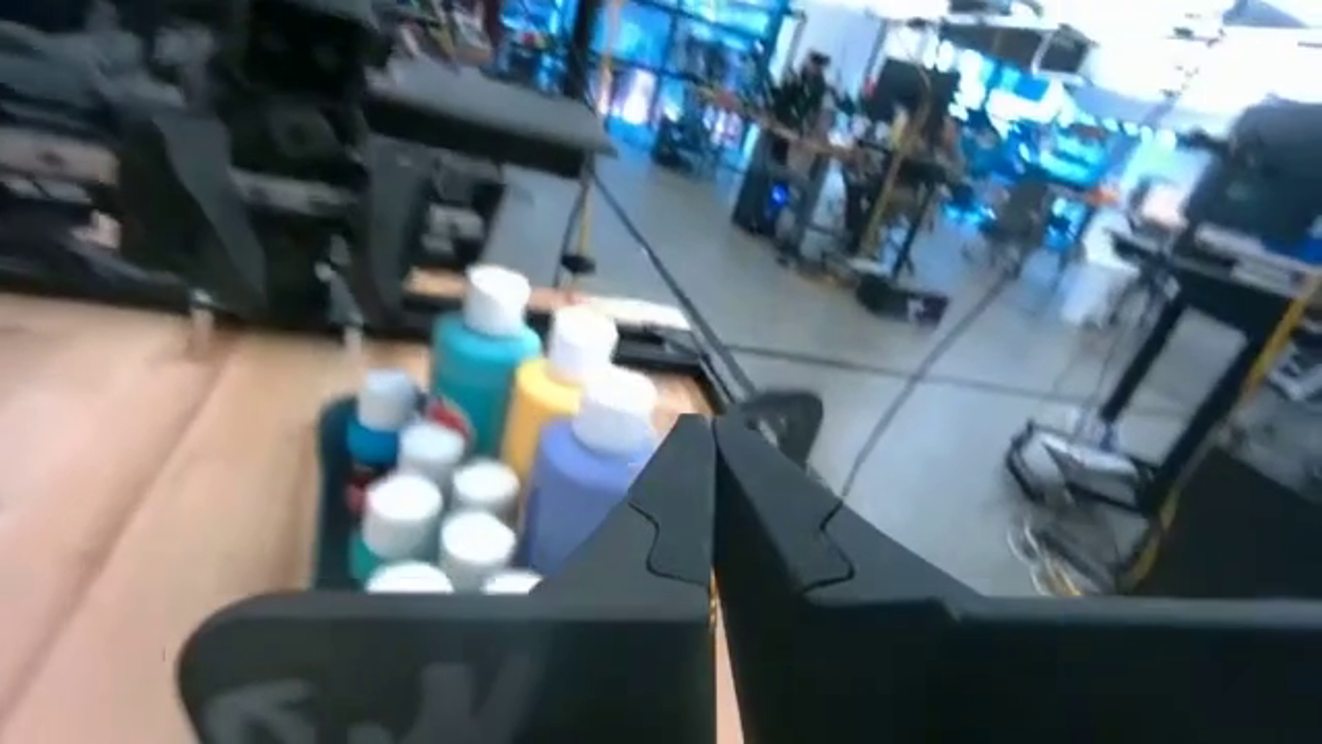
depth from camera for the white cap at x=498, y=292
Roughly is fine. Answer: 29 centimeters
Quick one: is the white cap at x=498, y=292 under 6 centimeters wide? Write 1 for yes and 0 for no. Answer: 1
